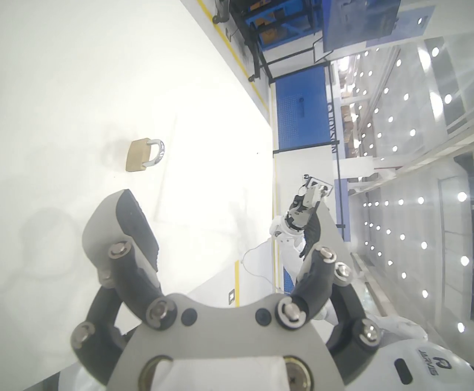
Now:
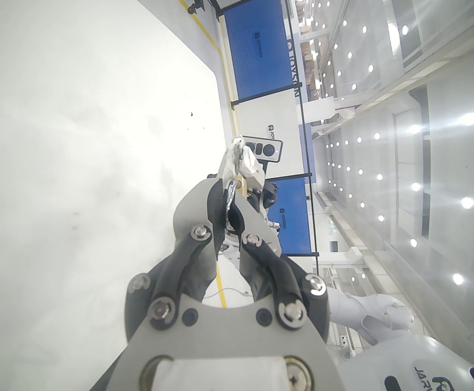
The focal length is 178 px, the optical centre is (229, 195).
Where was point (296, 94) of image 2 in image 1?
[333, 151]
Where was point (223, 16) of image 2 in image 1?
[274, 83]
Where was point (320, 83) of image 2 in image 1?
[359, 142]
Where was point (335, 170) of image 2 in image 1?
[373, 232]
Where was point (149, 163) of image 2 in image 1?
[233, 175]
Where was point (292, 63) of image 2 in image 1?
[331, 122]
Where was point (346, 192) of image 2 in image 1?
[385, 258]
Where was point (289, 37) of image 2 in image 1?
[329, 101]
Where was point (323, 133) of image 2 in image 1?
[360, 190]
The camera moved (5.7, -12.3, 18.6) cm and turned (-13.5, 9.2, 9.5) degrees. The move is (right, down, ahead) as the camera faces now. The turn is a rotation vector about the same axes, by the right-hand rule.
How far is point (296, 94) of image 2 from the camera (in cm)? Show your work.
Same point in image 1: (333, 151)
Lens distortion: small
With the camera's turn undone = (333, 151) rotated by (13.5, -9.2, -9.5) degrees = (294, 93)
Parallax in x = 294 - 296 = -2 px, too small to triangulate
Estimated depth ≈ 278.5 cm
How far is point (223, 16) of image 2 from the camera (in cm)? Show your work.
Same point in image 1: (274, 83)
Lens distortion: too large to triangulate
Estimated depth ≈ 275.4 cm
